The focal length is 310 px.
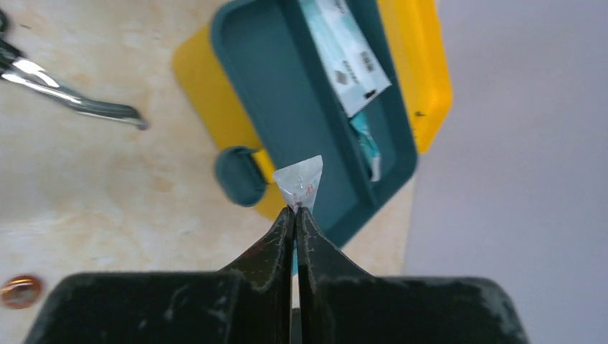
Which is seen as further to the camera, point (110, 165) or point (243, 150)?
point (110, 165)

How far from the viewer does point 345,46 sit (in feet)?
0.869

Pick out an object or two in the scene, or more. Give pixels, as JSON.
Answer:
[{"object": "small clear packet", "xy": [300, 175]}]

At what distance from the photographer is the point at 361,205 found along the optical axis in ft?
1.036

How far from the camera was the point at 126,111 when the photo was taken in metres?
0.277

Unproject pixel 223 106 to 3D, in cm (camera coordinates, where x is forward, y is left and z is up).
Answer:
(24.2, 6.3, 5.3)

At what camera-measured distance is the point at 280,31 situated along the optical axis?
240 millimetres

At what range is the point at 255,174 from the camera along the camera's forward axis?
24.0 centimetres

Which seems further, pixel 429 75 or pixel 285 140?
pixel 429 75

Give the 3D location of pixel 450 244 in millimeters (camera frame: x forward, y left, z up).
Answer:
(508, -241, -116)

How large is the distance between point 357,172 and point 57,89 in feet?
0.870

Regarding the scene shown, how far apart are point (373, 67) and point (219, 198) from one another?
210 mm

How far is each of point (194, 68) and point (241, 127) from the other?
0.063 metres

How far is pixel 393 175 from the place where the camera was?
341mm

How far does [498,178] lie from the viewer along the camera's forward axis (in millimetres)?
451

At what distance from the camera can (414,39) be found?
40.3cm

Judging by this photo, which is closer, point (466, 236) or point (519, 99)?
point (519, 99)

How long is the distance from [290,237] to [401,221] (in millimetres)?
481
